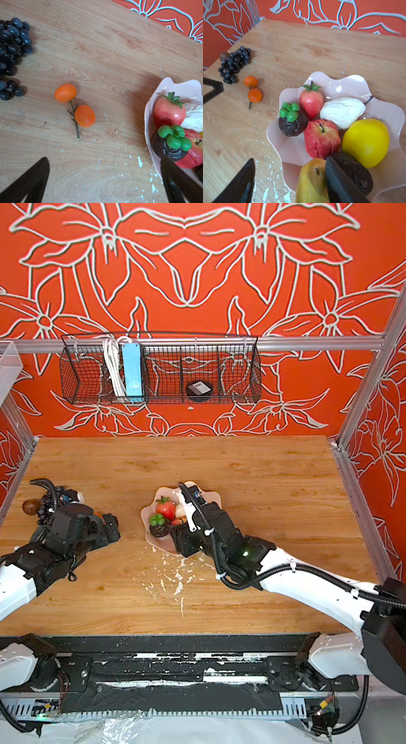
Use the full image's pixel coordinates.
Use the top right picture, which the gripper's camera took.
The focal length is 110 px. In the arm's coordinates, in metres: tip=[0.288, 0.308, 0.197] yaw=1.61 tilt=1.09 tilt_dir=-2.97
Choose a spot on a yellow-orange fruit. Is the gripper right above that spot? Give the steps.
Yellow-orange fruit: at (311, 181)
Where the gripper would land: (310, 173)
Error right in the picture: about 0.017 m
Error up in the picture: about -0.012 m
Picture right, in the arm's axes = (cos(yaw), sin(yaw)) = (cos(1.61), sin(1.61)) = (-0.039, 0.999)
Picture up, in the arm's axes = (-sin(yaw), cos(yaw)) = (-0.999, -0.039)
Move = error right * picture right + error up * picture up = 0.017 * (-0.039, 0.999) + (-0.012) * (-0.999, -0.039) = (0.011, 0.017) m
Goal = tip + move = (0.288, 0.308) + (0.011, 0.017) = (0.299, 0.325) m
Distance to move = sqrt(0.011^2 + 0.017^2) = 0.02025 m
Lined up (within 0.02 m)? 0.02025 >= 0.02, so no
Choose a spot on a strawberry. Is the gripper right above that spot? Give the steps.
Strawberry: at (311, 102)
Where the gripper would land: (310, 173)
Error right in the picture: about 0.023 m
Error up in the picture: about 0.117 m
Picture right, in the arm's axes = (cos(yaw), sin(yaw)) = (cos(1.61), sin(1.61)) = (-0.039, 0.999)
Picture up, in the arm's axes = (-sin(yaw), cos(yaw)) = (-0.999, -0.039)
Move = error right * picture right + error up * picture up = 0.023 * (-0.039, 0.999) + 0.117 * (-0.999, -0.039) = (-0.118, 0.018) m
Goal = tip + move = (0.288, 0.308) + (-0.118, 0.018) = (0.170, 0.326) m
Distance to move = sqrt((-0.118)^2 + 0.018^2) = 0.119 m
Lined up (within 0.02 m)? 0.119 >= 0.02, so no
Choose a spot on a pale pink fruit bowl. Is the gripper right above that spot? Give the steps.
Pale pink fruit bowl: at (351, 79)
Where the gripper would land: (310, 173)
Error right in the picture: about 0.120 m
Error up in the picture: about 0.170 m
Picture right, in the arm's axes = (cos(yaw), sin(yaw)) = (cos(1.61), sin(1.61)) = (-0.039, 0.999)
Picture up, in the arm's axes = (-sin(yaw), cos(yaw)) = (-0.999, -0.039)
Move = error right * picture right + error up * picture up = 0.120 * (-0.039, 0.999) + 0.170 * (-0.999, -0.039) = (-0.175, 0.113) m
Goal = tip + move = (0.288, 0.308) + (-0.175, 0.113) = (0.113, 0.421) m
Distance to move = sqrt((-0.175)^2 + 0.113^2) = 0.208 m
Lined up (within 0.02 m)? 0.208 >= 0.02, so no
